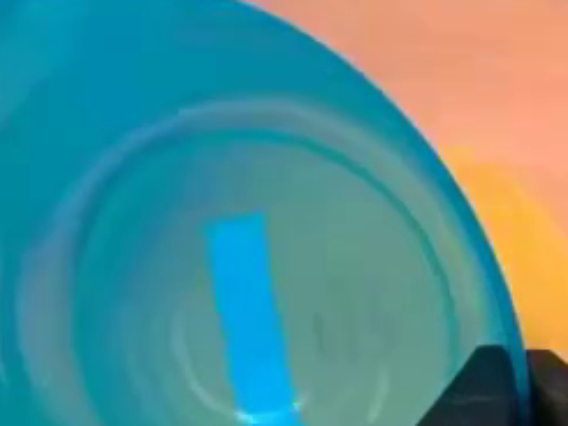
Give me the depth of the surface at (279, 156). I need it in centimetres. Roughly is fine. 13 centimetres
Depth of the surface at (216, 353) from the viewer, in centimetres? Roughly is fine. 14 centimetres
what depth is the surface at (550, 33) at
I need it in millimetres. 242 millimetres
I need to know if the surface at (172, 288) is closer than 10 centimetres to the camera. No
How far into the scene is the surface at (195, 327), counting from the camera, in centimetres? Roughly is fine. 14 centimetres
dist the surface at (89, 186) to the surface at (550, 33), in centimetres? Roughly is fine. 17 centimetres
